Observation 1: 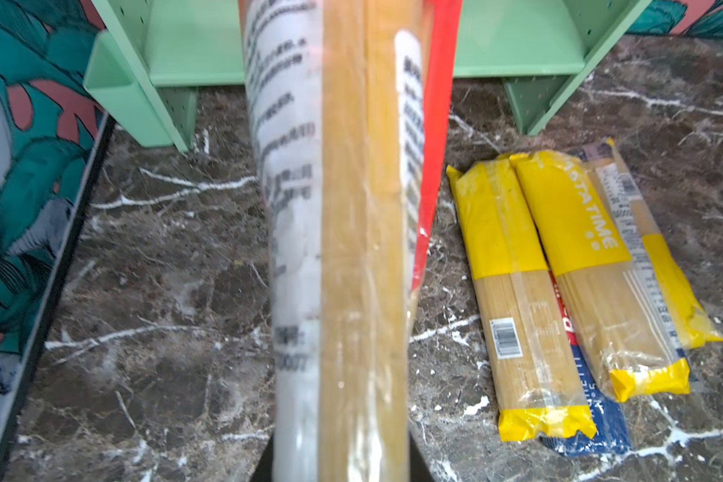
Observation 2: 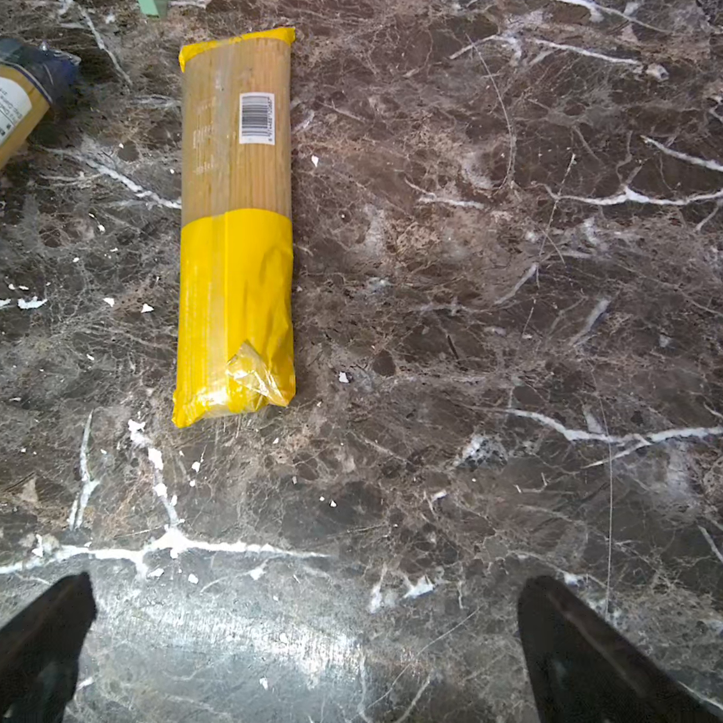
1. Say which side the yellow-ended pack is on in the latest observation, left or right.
left
